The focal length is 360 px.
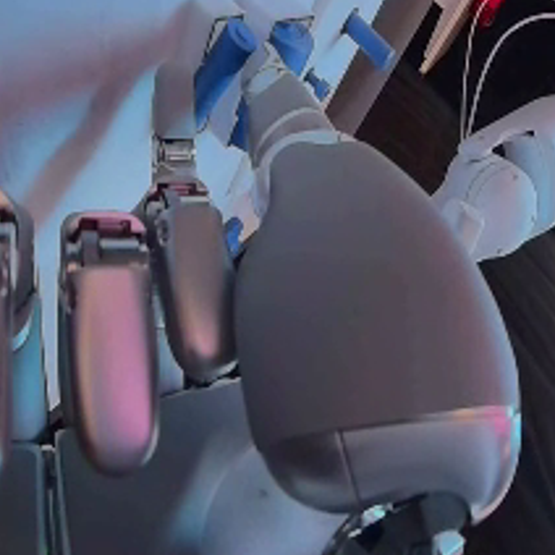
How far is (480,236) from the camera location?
315mm

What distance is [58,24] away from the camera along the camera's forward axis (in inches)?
2.94

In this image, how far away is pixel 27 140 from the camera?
0.092 m

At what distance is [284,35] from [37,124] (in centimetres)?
10.8

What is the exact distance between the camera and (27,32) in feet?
0.223

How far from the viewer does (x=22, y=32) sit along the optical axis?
0.067m

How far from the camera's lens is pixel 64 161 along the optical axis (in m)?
0.114

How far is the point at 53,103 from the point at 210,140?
122 millimetres

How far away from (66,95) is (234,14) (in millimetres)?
68

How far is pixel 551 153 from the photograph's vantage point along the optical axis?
0.293 m

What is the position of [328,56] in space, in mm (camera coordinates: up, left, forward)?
(143, -45, 264)

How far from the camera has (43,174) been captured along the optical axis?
0.356 feet

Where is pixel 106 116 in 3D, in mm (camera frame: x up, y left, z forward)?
(47, 65, 117)

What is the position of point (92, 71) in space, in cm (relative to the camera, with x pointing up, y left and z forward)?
(5.3, 6.1, 9.7)

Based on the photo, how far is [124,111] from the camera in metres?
0.124

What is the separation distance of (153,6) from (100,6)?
0.022 m
